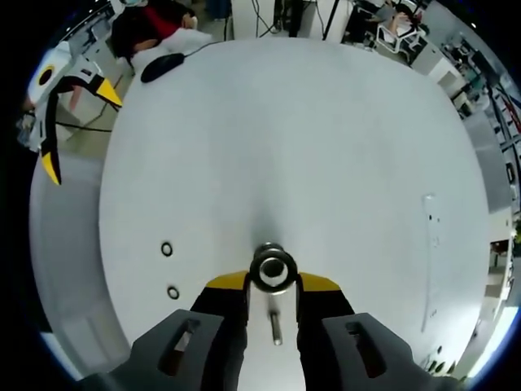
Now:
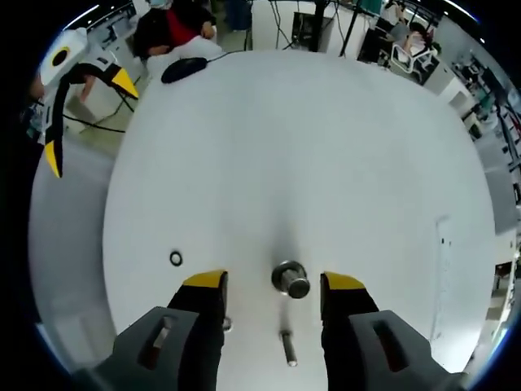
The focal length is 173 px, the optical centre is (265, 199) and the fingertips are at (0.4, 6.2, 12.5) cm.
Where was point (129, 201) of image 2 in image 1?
[120, 200]
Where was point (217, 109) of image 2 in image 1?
[196, 103]
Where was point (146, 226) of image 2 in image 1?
[138, 221]
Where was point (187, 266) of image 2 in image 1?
[177, 256]
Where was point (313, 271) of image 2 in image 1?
[297, 255]
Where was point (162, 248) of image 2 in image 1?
[154, 240]
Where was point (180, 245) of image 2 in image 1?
[170, 237]
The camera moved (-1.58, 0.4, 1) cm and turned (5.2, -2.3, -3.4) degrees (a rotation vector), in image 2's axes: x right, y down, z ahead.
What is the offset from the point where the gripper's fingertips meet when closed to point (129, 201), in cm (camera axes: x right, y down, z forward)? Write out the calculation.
Same point in image 1: (120, 200)
Lens distortion: too large to triangulate
Depth by eye ~ 20.1 cm
Right of the camera ~ -20.6 cm
Down from the camera ~ 0.3 cm
From the fingertips = (right, down, depth) - fingertips = (-20.6, 0.3, 20.1) - (0.4, 6.2, 12.5) = (-21.0, -5.9, 7.6) cm
Would the fingertips close on that exact spot? no
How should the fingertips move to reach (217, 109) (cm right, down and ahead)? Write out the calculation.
Same point in image 1: (196, 103)
Lens distortion: too large to triangulate
Depth by eye ~ 24.4 cm
Right of the camera ~ -7.7 cm
Down from the camera ~ -14.4 cm
From the fingertips = (right, down, depth) - fingertips = (-7.7, -14.4, 24.4) - (0.4, 6.2, 12.5) = (-8.1, -20.6, 11.9) cm
Would the fingertips close on that exact spot? no
